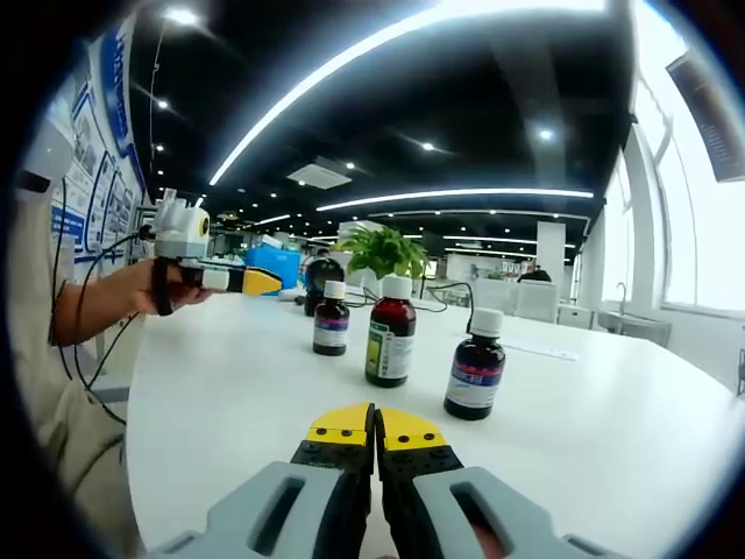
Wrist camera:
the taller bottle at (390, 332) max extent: 11.6 cm
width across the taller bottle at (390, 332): 4.5 cm
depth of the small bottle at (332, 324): 31.2 cm
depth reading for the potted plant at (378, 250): 97.2 cm
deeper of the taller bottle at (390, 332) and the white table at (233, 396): the taller bottle
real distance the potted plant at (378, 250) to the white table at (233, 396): 84.3 cm
